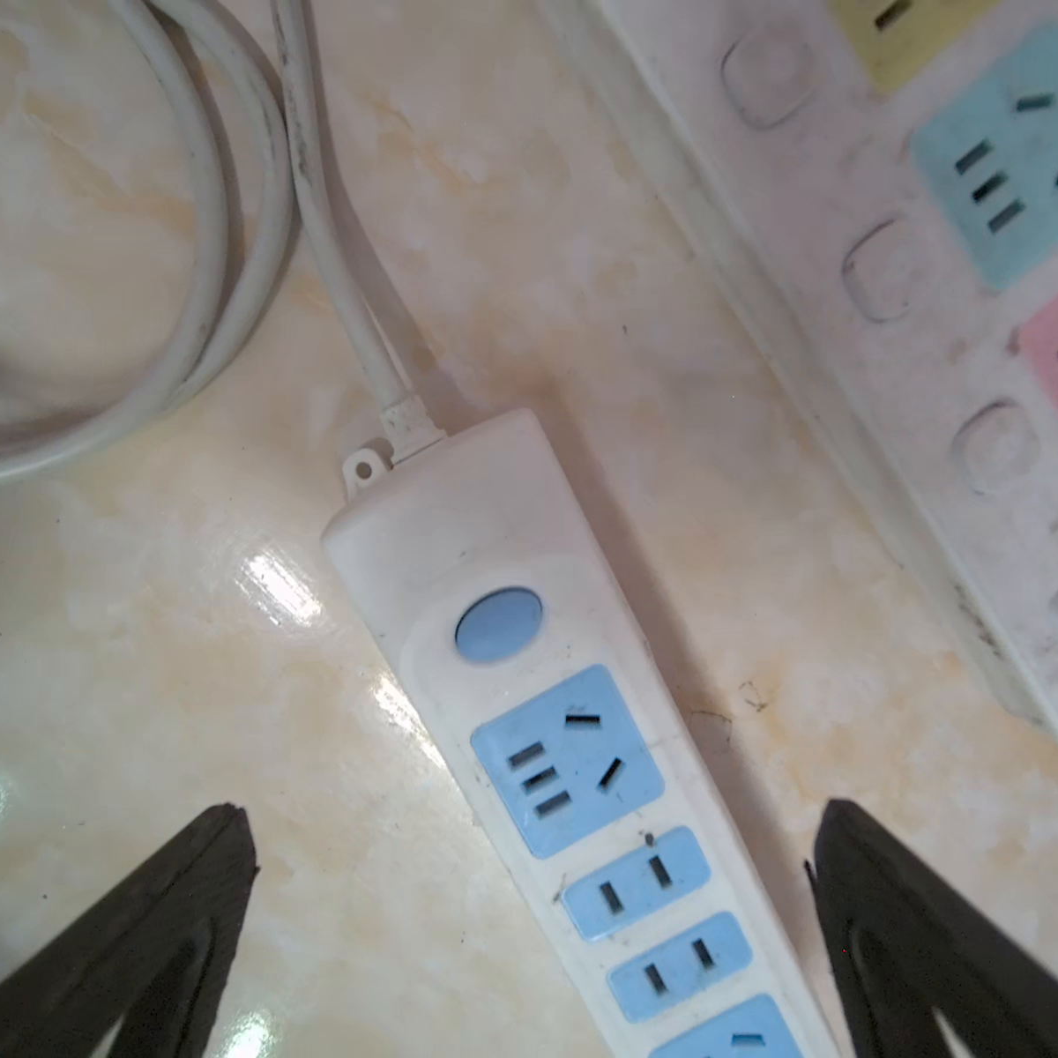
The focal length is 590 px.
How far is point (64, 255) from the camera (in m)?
0.136
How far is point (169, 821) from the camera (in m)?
0.161
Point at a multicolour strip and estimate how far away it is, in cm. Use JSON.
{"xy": [815, 183], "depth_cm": 11.4}
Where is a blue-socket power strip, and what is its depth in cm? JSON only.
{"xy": [466, 523], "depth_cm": 12.2}
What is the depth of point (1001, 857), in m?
0.172
